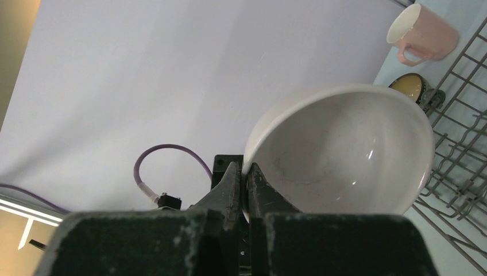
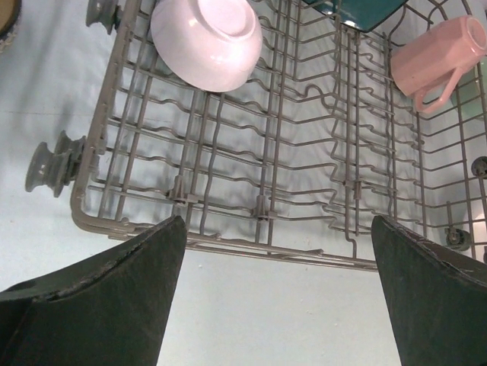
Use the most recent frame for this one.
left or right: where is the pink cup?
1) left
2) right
2)

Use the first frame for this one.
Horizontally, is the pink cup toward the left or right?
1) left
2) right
2)

